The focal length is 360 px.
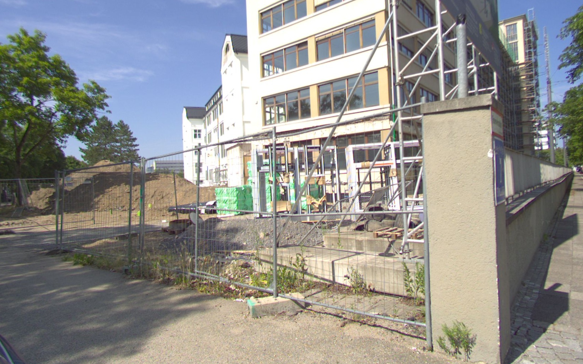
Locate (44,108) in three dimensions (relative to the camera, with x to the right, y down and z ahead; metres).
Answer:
(-18.53, -5.39, 26.23)

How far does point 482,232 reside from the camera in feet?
21.8

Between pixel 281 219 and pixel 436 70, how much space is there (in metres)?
7.19

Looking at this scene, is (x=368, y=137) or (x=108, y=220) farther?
(x=368, y=137)

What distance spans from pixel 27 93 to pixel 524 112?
235 ft

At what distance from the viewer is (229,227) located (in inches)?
359

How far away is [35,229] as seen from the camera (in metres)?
14.5

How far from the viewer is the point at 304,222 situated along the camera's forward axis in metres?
11.0

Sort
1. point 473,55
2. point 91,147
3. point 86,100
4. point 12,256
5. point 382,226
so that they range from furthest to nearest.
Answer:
point 91,147
point 86,100
point 12,256
point 382,226
point 473,55

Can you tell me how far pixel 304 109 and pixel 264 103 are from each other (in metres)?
6.02

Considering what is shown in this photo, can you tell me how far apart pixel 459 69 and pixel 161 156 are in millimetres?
4732

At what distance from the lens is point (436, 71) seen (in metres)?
4.23

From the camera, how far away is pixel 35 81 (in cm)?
2143

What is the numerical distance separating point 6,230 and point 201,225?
10404 millimetres

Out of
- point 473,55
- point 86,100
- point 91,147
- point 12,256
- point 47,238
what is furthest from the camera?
point 91,147

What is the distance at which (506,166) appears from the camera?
258 cm

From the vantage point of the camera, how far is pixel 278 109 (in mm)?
35115

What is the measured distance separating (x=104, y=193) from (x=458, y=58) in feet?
79.6

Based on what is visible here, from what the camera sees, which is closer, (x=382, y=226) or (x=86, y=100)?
(x=382, y=226)

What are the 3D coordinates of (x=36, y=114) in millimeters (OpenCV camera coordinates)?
(-16096, -4120, 22093)

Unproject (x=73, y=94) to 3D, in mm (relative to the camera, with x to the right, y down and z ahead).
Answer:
(-13981, -5432, 22393)

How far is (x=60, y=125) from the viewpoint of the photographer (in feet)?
71.1

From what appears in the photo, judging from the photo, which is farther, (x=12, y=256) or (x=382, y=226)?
(x=12, y=256)
